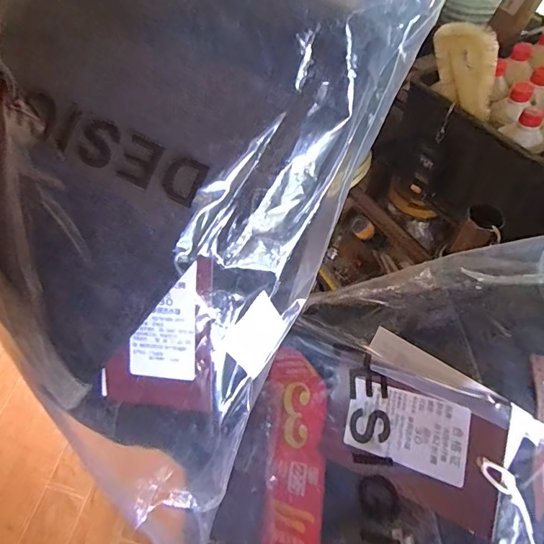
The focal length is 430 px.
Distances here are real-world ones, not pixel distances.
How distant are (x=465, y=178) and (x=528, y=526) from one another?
588 mm

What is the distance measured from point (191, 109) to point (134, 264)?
0.092m

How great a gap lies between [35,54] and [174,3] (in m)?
0.083

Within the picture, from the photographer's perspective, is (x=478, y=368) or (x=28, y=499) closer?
(x=478, y=368)

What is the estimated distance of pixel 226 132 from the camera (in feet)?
0.758

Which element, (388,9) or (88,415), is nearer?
(388,9)

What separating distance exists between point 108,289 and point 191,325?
0.052m

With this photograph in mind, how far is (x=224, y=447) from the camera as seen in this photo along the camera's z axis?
28.0 centimetres

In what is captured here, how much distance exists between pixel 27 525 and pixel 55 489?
0.113 meters

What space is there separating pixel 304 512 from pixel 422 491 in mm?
93

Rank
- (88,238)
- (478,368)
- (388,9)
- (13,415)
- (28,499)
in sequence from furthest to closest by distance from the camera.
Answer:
(13,415), (28,499), (478,368), (88,238), (388,9)

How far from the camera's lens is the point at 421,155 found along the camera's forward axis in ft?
2.364

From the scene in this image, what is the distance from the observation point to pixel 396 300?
322 millimetres

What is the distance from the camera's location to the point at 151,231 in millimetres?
233

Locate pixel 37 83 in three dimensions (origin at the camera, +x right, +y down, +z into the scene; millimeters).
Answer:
(-132, -106, 222)

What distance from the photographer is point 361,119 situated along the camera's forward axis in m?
0.241

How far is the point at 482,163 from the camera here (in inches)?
27.78

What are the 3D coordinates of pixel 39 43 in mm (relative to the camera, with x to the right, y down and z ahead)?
(-130, -128, 219)

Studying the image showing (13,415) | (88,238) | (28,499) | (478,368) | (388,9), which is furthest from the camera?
(13,415)

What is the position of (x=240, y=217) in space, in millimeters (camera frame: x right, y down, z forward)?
(-19, -32, 242)

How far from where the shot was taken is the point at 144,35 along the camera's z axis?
218 mm

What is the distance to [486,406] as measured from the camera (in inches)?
10.09
